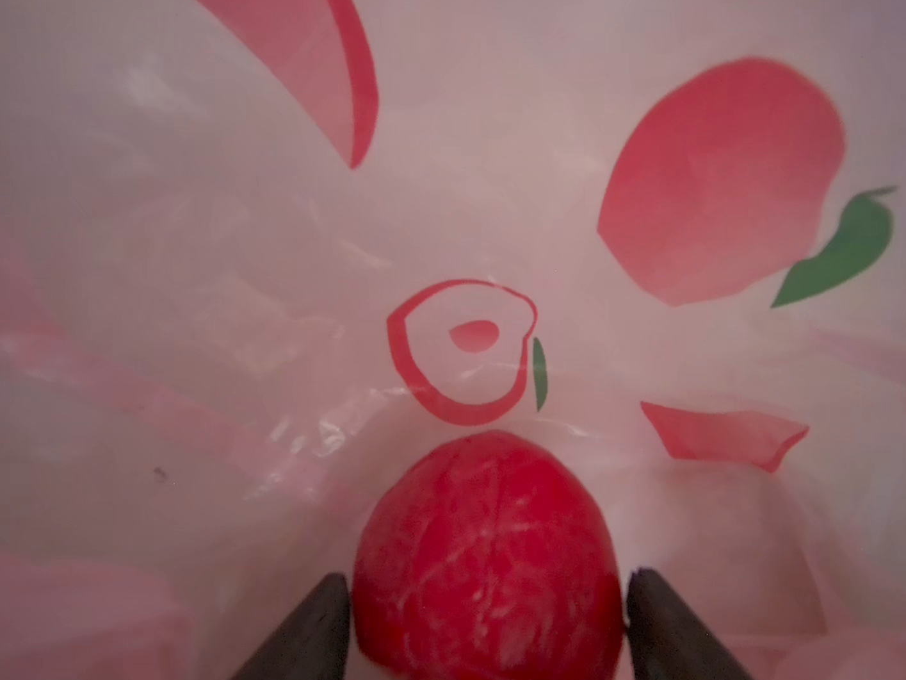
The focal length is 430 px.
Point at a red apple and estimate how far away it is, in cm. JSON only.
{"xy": [485, 557], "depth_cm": 8.1}
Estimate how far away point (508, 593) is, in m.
0.079
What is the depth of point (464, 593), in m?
0.079
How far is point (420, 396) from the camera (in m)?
0.149
